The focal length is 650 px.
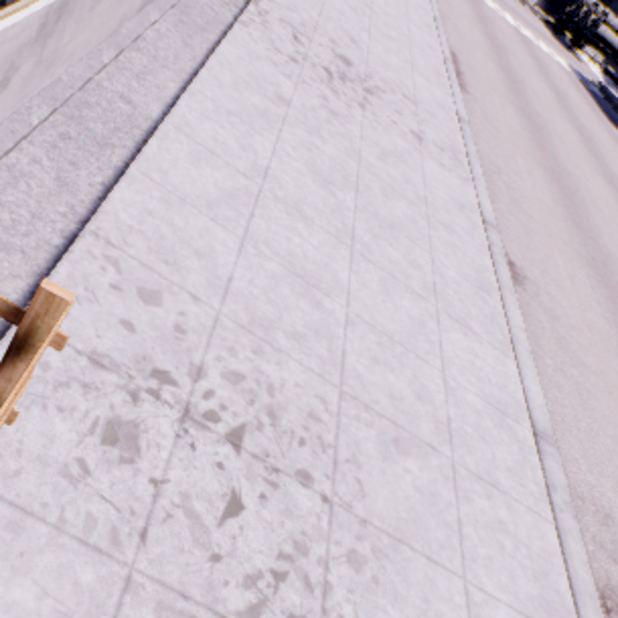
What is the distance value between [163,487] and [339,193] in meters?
5.64

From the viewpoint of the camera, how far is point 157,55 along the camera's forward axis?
27.9 ft

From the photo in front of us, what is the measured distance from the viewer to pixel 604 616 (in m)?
6.20

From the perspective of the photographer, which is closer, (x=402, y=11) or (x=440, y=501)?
(x=440, y=501)

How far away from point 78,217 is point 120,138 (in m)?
1.60

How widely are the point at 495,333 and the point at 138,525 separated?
617 centimetres

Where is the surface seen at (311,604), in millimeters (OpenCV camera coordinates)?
(6, 1820, 3845)

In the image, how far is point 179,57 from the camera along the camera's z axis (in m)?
8.89

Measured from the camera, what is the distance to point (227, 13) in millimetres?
11471

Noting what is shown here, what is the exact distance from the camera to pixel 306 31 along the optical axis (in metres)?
13.1

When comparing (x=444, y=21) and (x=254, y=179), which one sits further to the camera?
(x=444, y=21)

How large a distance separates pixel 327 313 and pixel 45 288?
160 inches

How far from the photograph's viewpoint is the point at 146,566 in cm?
329

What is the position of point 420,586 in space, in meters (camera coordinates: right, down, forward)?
(0.76, 1.98, 4.59)

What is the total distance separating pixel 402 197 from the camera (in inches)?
394

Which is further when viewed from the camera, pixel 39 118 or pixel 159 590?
pixel 39 118

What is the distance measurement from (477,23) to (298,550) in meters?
32.9

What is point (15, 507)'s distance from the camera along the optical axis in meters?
3.02

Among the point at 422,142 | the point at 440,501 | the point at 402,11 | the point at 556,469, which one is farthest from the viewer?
the point at 402,11

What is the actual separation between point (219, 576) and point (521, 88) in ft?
87.7

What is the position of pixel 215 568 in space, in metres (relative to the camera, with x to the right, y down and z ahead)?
(-0.54, 1.51, 3.57)

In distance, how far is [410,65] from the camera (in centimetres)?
1656

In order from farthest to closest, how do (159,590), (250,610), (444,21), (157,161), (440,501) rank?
(444,21), (157,161), (440,501), (250,610), (159,590)
